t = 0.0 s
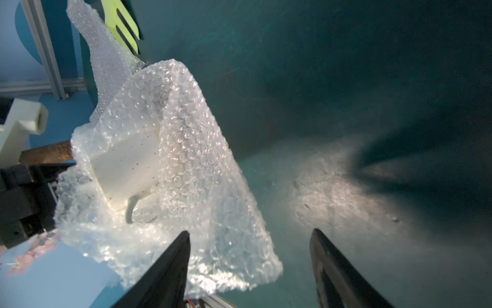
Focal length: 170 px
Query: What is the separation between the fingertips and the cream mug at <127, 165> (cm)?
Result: 14.2 centimeters.
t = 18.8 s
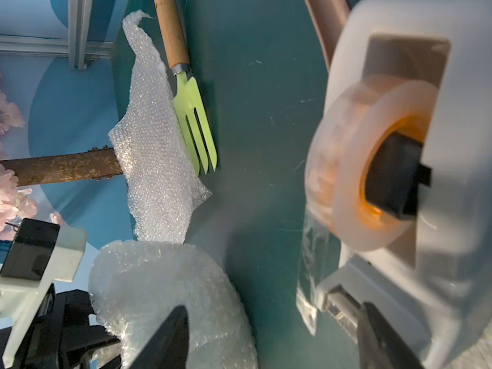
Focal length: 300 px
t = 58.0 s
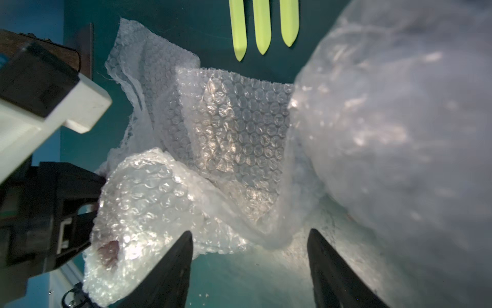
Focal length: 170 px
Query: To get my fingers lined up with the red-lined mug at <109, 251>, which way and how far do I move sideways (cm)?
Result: Left by 11.7 centimeters.
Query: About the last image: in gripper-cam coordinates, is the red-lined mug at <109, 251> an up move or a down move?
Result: Down.
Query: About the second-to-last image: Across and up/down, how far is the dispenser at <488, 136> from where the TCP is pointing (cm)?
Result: Right by 4.9 centimeters, then up by 6.3 centimeters.
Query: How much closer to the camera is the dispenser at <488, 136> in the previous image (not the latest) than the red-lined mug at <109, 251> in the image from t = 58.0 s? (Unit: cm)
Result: 8.1 centimeters.
